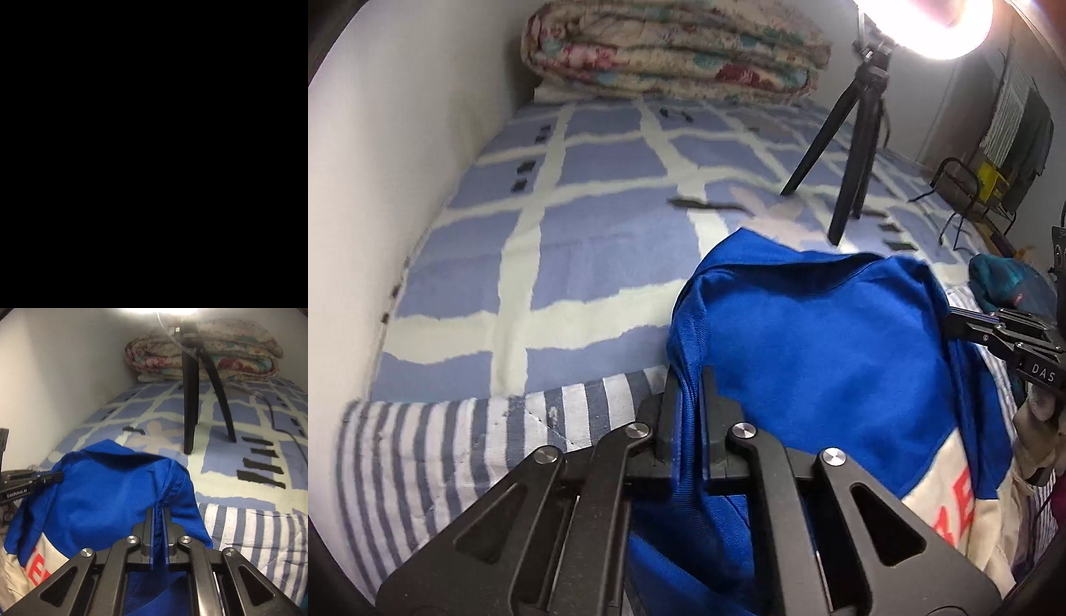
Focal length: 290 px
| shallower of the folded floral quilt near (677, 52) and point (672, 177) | Point (672, 177). |
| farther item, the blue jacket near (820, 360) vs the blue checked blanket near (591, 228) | The blue checked blanket. |
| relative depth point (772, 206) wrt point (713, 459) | 21 cm. |
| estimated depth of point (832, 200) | 32 cm. |
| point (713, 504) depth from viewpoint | 9 cm. |
